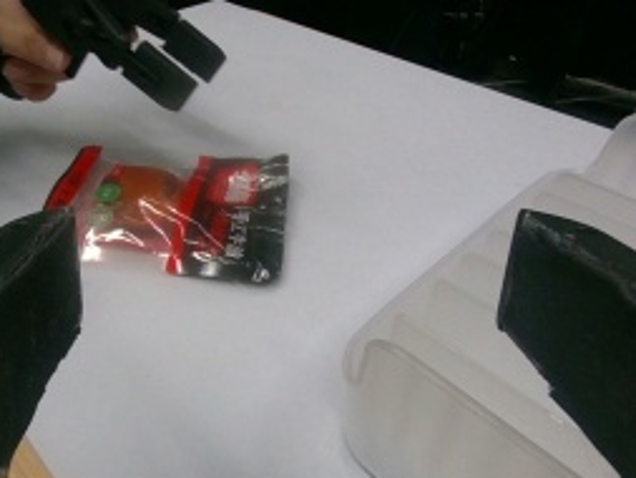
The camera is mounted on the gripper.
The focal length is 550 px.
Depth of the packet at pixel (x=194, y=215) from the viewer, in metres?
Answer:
0.334 m
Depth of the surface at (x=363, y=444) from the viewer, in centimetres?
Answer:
22.3 cm
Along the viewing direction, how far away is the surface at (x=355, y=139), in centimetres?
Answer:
45.9 cm
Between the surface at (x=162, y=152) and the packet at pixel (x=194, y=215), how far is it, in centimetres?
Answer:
11.1 cm
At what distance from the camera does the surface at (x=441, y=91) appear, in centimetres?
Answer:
54.4 cm
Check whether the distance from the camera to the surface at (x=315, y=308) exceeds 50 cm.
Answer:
Nope
